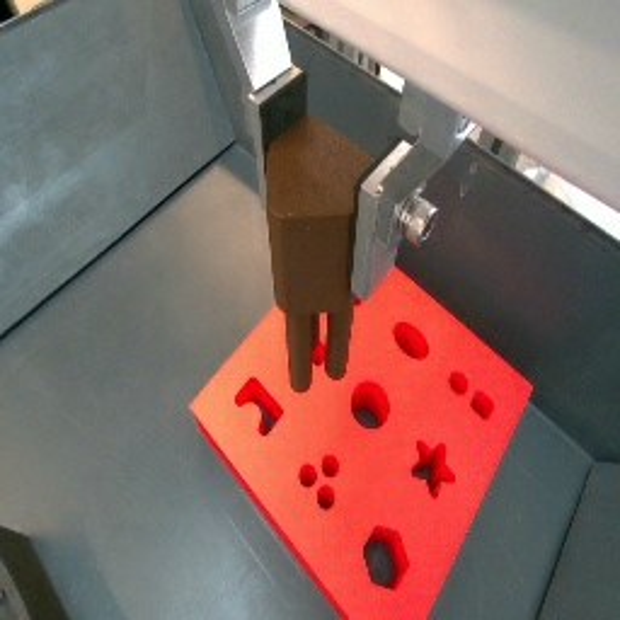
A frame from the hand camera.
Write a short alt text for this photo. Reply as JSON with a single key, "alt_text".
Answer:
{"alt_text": "A metal gripper holding a brown pronged peg above a red board with shaped holes in a grey bin"}
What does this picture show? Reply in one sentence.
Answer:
A robot gripper holds a brown block with prongs over a red board that has variously shaped holes cut into it, inside a grey metal bin.
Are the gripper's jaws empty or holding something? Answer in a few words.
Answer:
Holding something
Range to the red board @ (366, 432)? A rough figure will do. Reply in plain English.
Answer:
Along the camera's viewing axis, the red board @ (366, 432) is 34 centimetres out.
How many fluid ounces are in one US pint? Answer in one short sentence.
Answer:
There are 16 US fluid ounces in one US pint.
